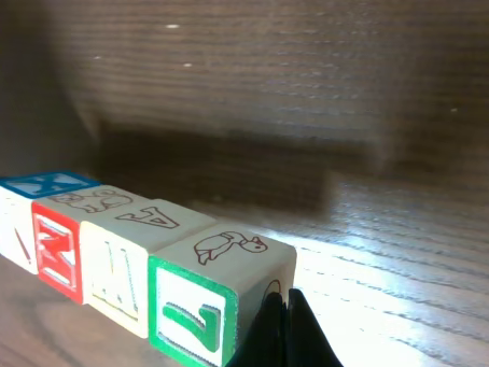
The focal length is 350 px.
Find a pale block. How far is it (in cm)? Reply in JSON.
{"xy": [219, 269], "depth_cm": 8.6}
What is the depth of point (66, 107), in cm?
17.7
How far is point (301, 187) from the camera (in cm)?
14.2
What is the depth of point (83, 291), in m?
0.11
